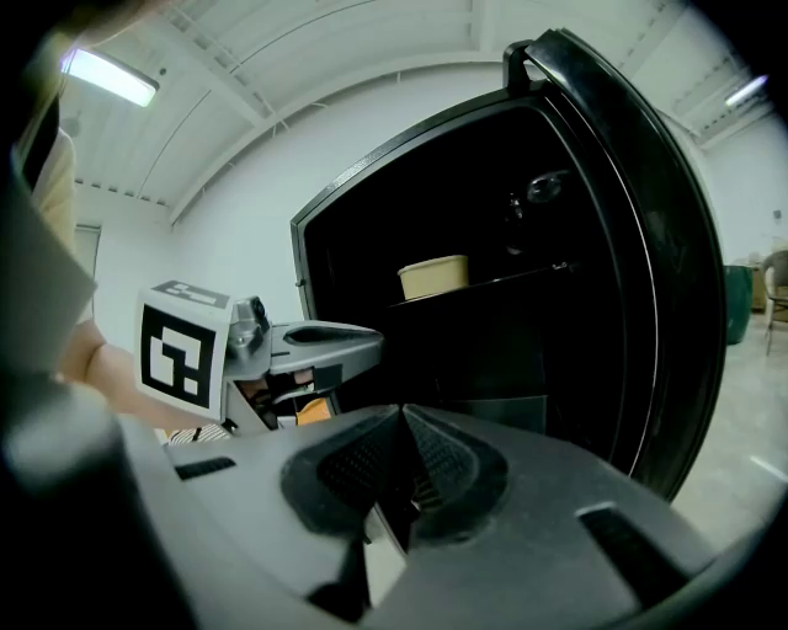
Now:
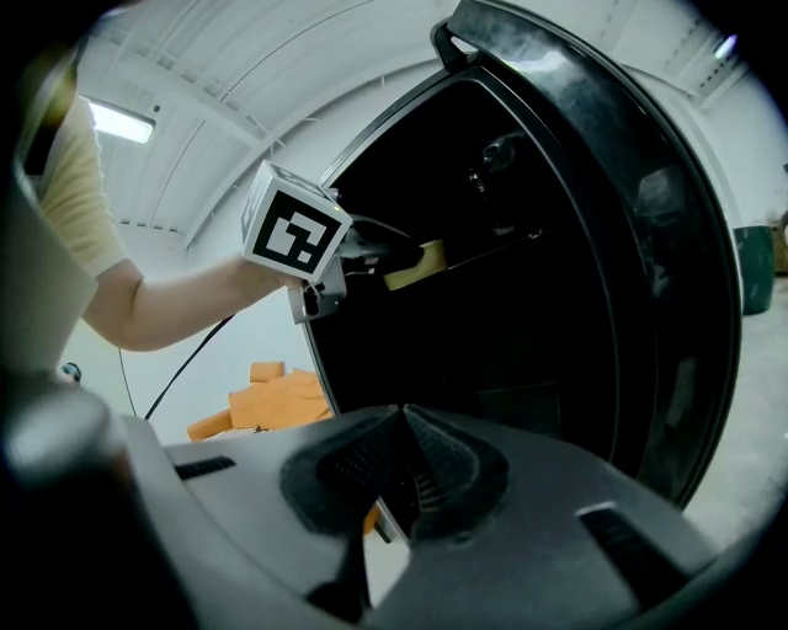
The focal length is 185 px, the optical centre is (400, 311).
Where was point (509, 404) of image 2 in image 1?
[498, 413]
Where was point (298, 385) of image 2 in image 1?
hidden
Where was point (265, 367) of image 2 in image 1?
hidden
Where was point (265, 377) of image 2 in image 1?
hidden
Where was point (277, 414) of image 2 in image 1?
hidden
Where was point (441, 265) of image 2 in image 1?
[463, 281]
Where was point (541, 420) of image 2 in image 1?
[527, 429]
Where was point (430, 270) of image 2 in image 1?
[450, 284]
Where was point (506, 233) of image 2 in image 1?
[519, 253]
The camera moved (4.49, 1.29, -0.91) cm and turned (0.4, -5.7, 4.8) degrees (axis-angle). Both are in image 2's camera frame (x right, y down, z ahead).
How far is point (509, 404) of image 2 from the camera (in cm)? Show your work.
In image 1: (498, 413)
Lens distortion: too large to triangulate
Depth ≈ 38.5 cm
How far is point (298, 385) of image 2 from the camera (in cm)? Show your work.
In image 1: hidden, so can't triangulate
Depth ≈ 92.1 cm
